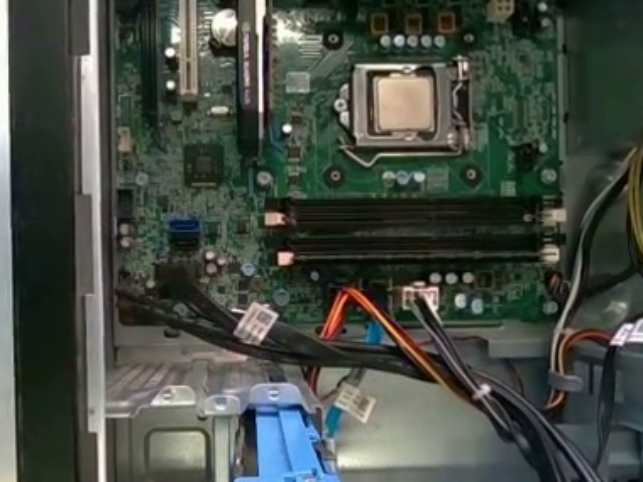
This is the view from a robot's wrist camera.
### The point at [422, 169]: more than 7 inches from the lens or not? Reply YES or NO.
YES

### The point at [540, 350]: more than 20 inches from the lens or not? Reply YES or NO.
NO

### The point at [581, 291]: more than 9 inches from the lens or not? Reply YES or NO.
YES

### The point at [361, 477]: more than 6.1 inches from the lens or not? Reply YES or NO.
YES

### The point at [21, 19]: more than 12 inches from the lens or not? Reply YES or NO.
NO

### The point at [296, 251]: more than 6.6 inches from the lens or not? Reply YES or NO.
YES

